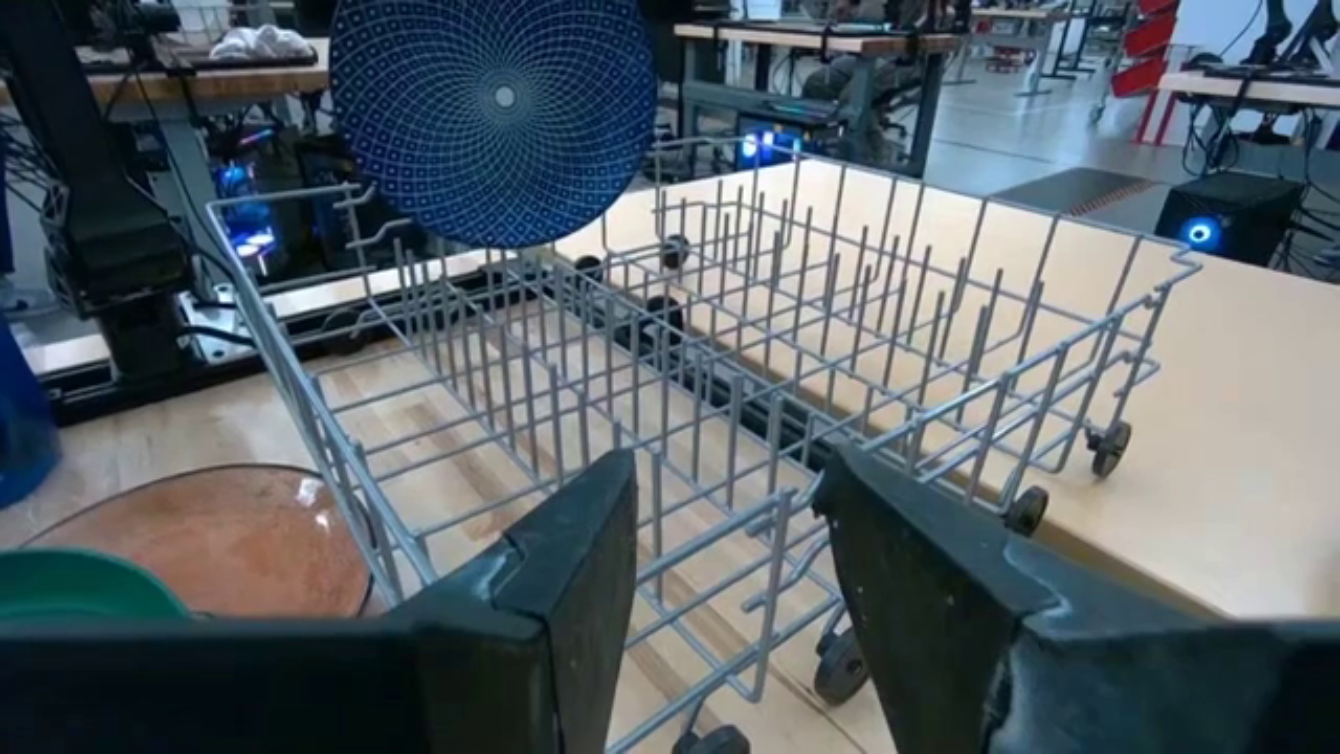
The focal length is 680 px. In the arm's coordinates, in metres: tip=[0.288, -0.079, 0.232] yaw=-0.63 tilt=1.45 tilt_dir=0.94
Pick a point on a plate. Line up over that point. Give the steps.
Plate: at (495, 93)
Where the gripper would land: below the image
Gap right in the image ≈ -0.130 m
Gap up in the image ≈ 0.418 m
Image right, in the arm's axes = (cos(yaw), sin(yaw)) = (cos(-0.63), sin(-0.63)) = (0.808, -0.589)
Image up, in the arm's axes = (-sin(yaw), cos(yaw)) = (0.589, 0.808)
Move = gap right × image right + gap up × image up = -0.130 × (0.808, -0.589) + 0.418 × (0.589, 0.808) = (0.141, 0.414) m
Goal = tip + move = (0.288, -0.079) + (0.141, 0.414) = (0.429, 0.335) m
Length of the move = √(0.141² + 0.414²) = 0.437 m
Lined up already (within 0.02 m)? 0.437 ≥ 0.02, so no
